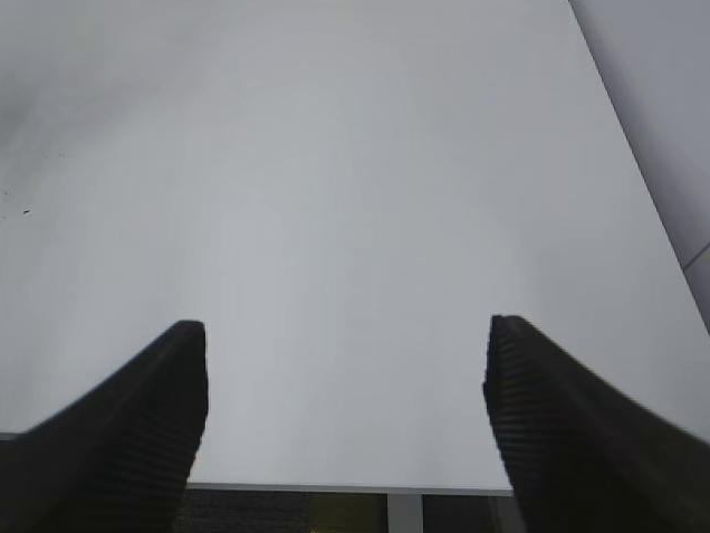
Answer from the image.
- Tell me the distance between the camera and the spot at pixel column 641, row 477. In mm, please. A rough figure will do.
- 66 millimeters
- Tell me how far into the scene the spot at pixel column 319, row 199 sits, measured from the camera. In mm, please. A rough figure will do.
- 445 millimeters
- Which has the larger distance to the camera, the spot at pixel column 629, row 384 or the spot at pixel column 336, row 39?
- the spot at pixel column 336, row 39
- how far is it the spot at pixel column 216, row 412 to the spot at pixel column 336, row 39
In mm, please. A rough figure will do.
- 402 millimeters
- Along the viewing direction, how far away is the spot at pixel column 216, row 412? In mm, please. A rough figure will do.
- 343 millimeters
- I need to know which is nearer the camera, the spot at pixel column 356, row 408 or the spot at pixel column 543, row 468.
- the spot at pixel column 543, row 468
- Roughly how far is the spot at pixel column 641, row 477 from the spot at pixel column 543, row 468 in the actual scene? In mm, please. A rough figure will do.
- 31 millimeters
